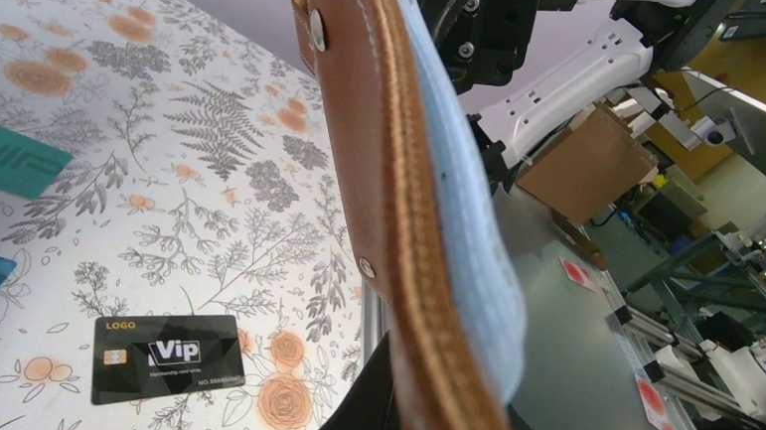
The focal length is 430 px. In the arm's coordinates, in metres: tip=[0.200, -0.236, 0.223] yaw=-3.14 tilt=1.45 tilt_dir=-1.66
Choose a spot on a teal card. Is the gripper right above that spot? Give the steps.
Teal card: at (32, 161)
Going straight down, the gripper lands: below the picture
Error right in the picture ≈ -0.187 m
Error up in the picture ≈ 0.201 m
Picture right, in the arm's axes = (cos(yaw), sin(yaw)) = (cos(-3.14), sin(-3.14)) = (-1.000, -0.002)
Picture up, in the arm's axes = (-sin(yaw), cos(yaw)) = (0.002, -1.000)
Move = error right × picture right + error up × picture up = -0.187 × (-1.000, -0.002) + 0.201 × (0.002, -1.000) = (0.187, -0.201) m
New position = tip + move = (0.200, -0.236) + (0.187, -0.201) = (0.387, -0.437) m
Distance to move = √(0.187² + (-0.201)²) = 0.275 m
Lined up (within 0.02 m)? 0.275 ≥ 0.02, so no
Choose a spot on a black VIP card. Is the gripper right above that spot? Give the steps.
Black VIP card: at (161, 355)
Going straight down, the gripper lands: below the picture
Error right in the picture ≈ -0.047 m
Error up in the picture ≈ 0.107 m
Picture right, in the arm's axes = (cos(yaw), sin(yaw)) = (cos(-3.14), sin(-3.14)) = (-1.000, -0.002)
Picture up, in the arm's axes = (-sin(yaw), cos(yaw)) = (0.002, -1.000)
Move = error right × picture right + error up × picture up = -0.047 × (-1.000, -0.002) + 0.107 × (0.002, -1.000) = (0.047, -0.107) m
New position = tip + move = (0.200, -0.236) + (0.047, -0.107) = (0.247, -0.343) m
Distance to move = √(0.047² + (-0.107)²) = 0.117 m
Lined up (within 0.02 m)? 0.117 ≥ 0.02, so no
